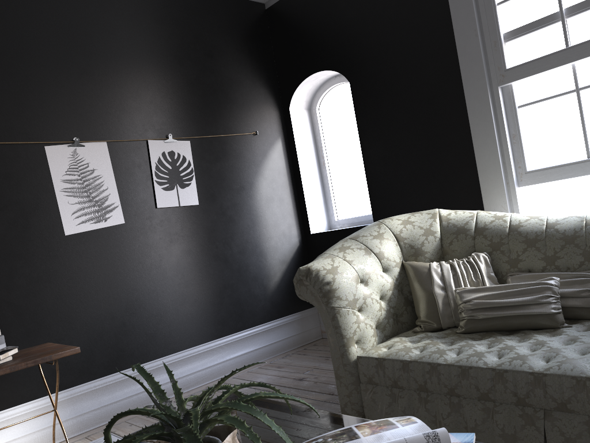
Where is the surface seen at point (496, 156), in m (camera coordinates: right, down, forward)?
(1.43, -0.53, 3.62)

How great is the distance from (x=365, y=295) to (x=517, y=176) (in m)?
1.52

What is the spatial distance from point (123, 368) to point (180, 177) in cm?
162

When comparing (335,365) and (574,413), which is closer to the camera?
(574,413)

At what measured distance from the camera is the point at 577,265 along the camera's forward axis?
2.79m

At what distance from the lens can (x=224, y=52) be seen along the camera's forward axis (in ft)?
16.1

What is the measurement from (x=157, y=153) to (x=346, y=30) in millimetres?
2013

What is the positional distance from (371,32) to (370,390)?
3064 mm

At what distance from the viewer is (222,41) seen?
16.0ft

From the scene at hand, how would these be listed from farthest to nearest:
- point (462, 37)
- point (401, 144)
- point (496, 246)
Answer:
1. point (401, 144)
2. point (462, 37)
3. point (496, 246)

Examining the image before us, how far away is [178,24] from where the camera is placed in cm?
457

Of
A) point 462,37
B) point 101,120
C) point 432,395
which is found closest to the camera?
point 432,395

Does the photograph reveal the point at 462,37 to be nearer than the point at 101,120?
Yes

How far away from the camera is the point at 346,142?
521 cm

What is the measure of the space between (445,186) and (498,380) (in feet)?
7.11

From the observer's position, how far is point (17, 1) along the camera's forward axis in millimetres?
3671

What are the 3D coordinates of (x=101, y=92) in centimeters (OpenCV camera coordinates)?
(-152, -110, 402)

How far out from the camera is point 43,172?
12.0ft

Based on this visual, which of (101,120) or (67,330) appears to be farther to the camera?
(101,120)

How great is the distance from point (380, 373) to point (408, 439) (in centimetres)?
168

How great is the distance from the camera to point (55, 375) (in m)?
3.56

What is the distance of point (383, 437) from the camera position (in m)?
1.16

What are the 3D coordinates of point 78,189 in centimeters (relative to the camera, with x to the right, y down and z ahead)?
(-162, -31, 381)
